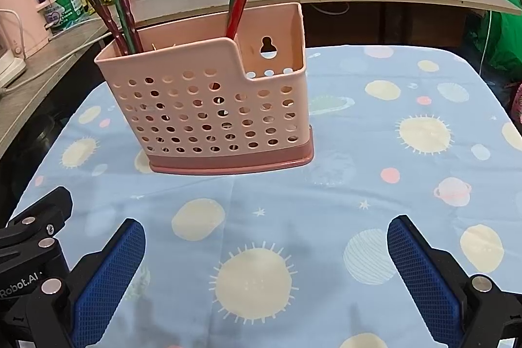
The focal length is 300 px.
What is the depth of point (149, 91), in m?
0.25
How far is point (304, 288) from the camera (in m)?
0.21
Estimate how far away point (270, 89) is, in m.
0.24
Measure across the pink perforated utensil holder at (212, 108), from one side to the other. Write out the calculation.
Actual span ≈ 15.9 cm
Edges: (195, 17), (216, 174)
Span in pixels = √((216 - 195)² + (174 - 17)²) = 158 px
